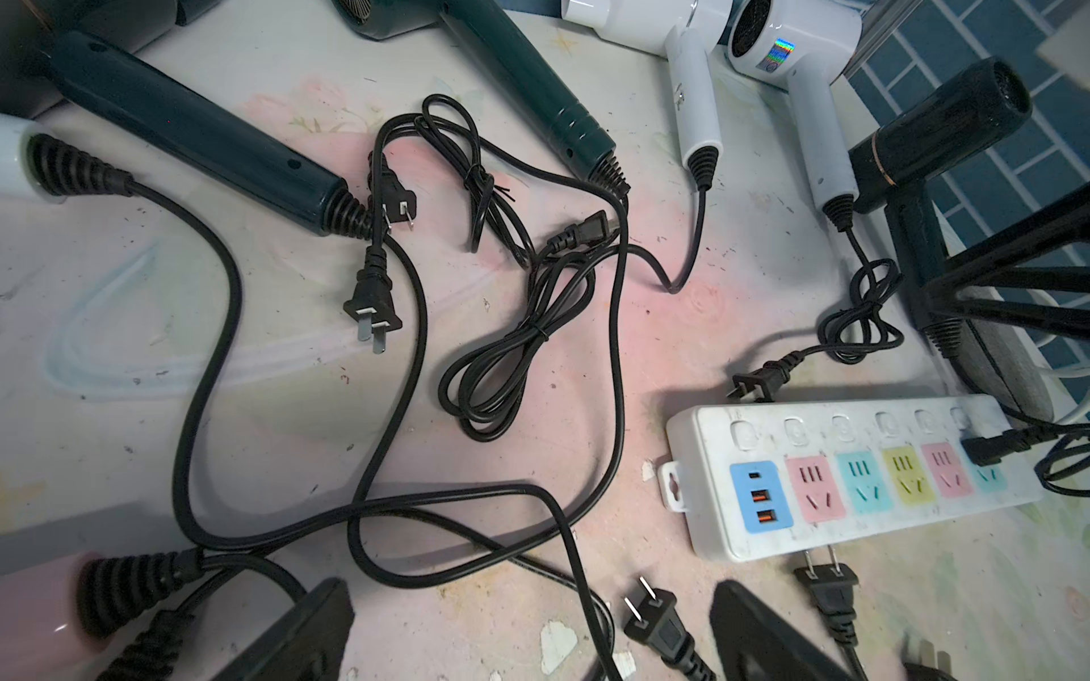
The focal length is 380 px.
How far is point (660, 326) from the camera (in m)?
0.265
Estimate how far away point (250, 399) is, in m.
0.177
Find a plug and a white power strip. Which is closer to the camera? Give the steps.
Plug: pixel (369, 308), depth ≈ 18.0 cm
White power strip: pixel (781, 478), depth ≈ 21.2 cm
Comparison: 18.0 < 21.2
Answer: plug
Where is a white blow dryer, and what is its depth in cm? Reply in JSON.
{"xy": [792, 38], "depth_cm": 36.9}
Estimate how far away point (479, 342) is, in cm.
22.1
